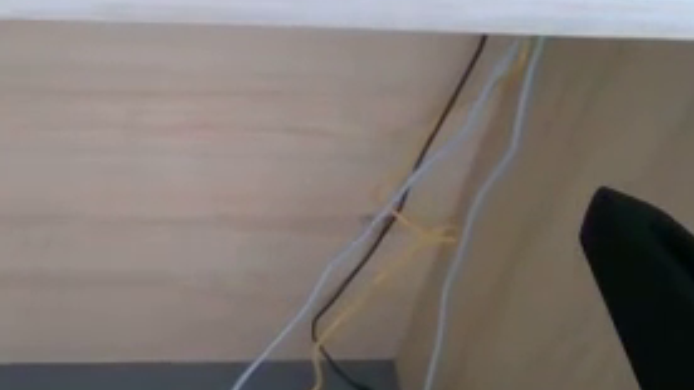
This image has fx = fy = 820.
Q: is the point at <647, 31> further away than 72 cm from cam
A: No
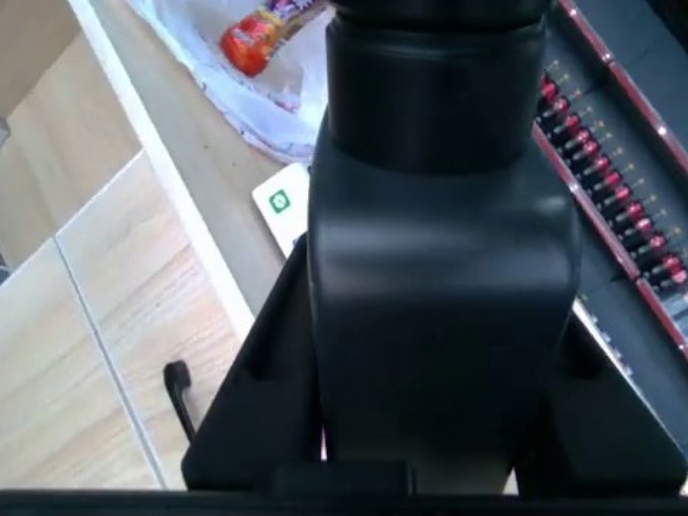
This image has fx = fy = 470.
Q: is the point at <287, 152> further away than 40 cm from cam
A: Yes
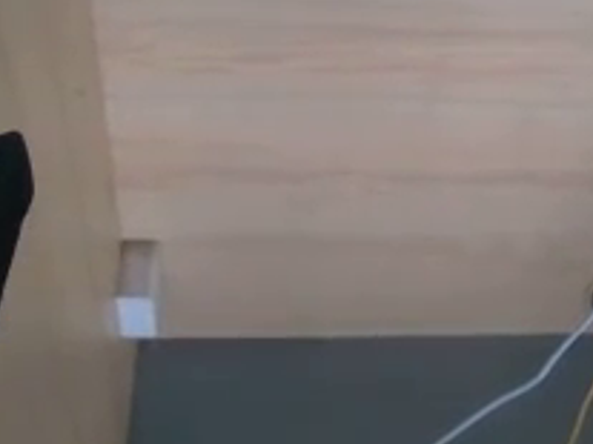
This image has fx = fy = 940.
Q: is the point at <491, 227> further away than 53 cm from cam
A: Yes
